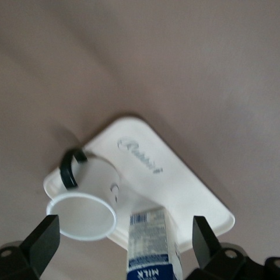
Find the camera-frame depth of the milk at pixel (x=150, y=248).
337 millimeters
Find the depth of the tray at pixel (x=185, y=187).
386 millimeters
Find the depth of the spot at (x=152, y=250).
331 millimeters
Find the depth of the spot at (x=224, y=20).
258 millimeters
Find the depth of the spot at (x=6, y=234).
464 millimeters
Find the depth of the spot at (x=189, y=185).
384 millimeters
